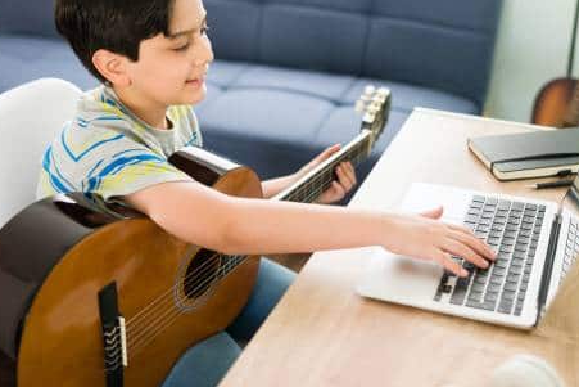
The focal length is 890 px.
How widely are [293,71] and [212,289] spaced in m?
1.62

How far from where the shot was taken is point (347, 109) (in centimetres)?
265

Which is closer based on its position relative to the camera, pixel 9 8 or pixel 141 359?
pixel 141 359

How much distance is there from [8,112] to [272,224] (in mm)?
493

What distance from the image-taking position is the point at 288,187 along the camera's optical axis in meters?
1.63

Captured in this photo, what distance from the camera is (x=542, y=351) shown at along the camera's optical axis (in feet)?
3.55

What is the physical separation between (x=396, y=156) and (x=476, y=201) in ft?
0.76

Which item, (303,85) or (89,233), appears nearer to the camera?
(89,233)

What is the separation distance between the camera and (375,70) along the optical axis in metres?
2.89

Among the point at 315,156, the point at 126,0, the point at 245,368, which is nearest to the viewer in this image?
the point at 245,368

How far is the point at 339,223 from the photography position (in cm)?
123

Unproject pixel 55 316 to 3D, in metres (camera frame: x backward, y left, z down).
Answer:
(-1.16, 0.30, 0.16)

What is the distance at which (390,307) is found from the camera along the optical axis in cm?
116

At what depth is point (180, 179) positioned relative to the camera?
1.26 m

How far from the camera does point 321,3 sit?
114 inches

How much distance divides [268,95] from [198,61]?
136 centimetres

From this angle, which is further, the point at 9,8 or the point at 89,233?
the point at 9,8

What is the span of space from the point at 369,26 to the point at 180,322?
5.59 ft

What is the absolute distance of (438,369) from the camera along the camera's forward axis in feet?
3.44

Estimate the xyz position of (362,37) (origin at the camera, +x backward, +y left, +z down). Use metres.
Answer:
(-2.87, -0.24, -0.50)

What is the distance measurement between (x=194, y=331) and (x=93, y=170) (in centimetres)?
31

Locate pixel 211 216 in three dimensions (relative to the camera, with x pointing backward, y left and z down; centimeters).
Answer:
(-123, 11, 3)

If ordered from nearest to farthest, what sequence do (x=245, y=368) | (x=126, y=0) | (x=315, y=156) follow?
(x=245, y=368) < (x=126, y=0) < (x=315, y=156)
